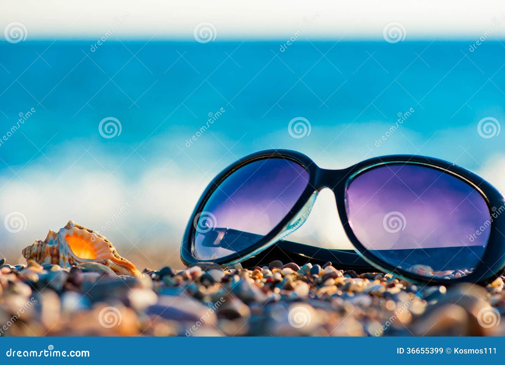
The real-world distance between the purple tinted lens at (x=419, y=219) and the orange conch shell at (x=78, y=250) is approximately 6.0 inches.
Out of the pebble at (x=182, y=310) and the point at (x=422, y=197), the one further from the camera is the point at (x=422, y=197).
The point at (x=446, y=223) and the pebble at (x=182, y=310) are 5.0 inches apart.
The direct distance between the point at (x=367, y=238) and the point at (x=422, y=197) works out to 1.2 inches.
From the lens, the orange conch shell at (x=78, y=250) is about 12.2 inches away.
